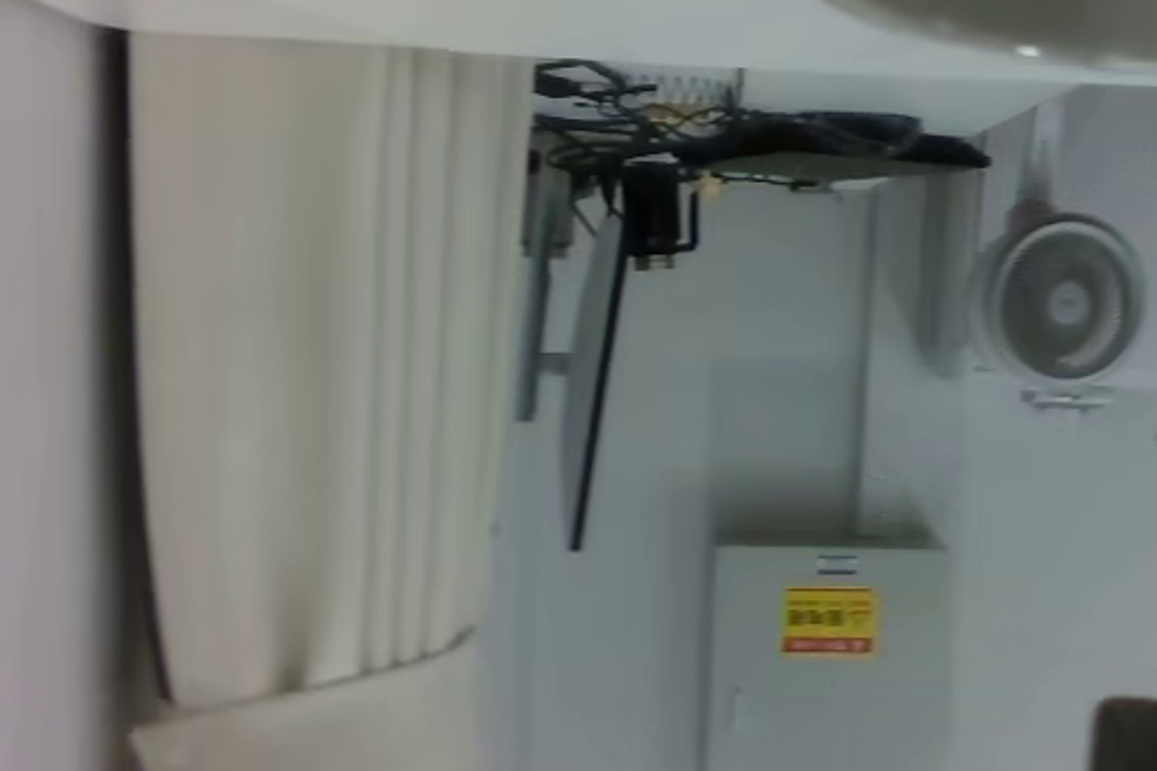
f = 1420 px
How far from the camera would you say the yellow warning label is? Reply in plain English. Around 2.13 m.
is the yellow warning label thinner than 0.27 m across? Yes
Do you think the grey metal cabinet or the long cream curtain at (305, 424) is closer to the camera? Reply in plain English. Should be the long cream curtain.
